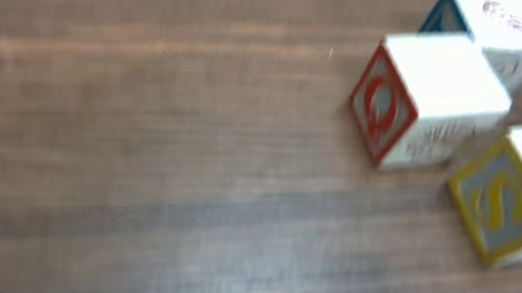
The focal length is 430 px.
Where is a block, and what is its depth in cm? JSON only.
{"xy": [428, 97], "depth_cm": 11.9}
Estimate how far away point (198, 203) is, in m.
0.127
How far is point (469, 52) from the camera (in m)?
0.131
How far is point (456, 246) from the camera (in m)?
0.131
